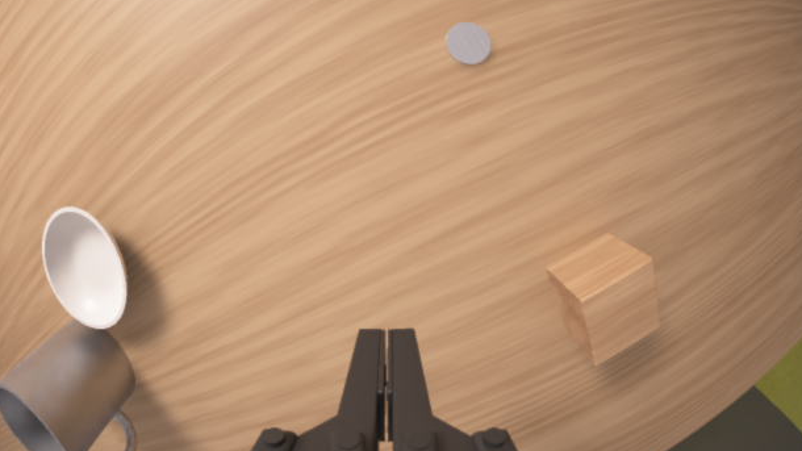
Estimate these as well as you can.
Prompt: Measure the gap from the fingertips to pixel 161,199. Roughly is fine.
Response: 176 millimeters

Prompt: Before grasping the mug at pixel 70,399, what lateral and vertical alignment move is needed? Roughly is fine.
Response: 214 millimeters to the left, 78 millimeters down

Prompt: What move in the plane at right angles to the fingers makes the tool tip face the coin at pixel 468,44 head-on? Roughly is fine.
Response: 42 millimeters to the right, 119 millimeters up

